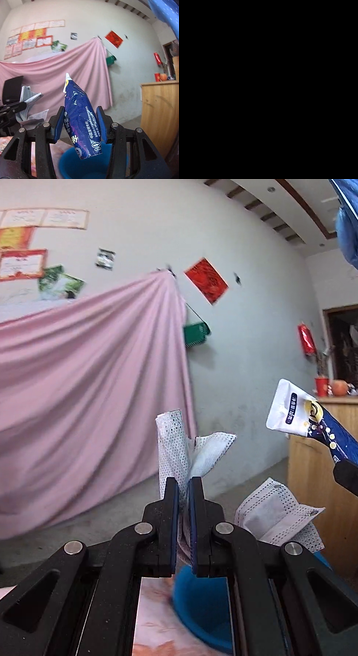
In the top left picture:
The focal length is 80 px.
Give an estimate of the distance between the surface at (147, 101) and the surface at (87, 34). Roughly 1.348 m
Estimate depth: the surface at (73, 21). Roughly 1.177 m
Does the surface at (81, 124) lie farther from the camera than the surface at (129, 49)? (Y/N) N
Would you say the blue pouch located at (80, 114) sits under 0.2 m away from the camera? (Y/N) Y
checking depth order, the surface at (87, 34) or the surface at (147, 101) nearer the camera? The surface at (147, 101)
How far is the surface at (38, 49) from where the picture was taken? Roughly 1.015 m
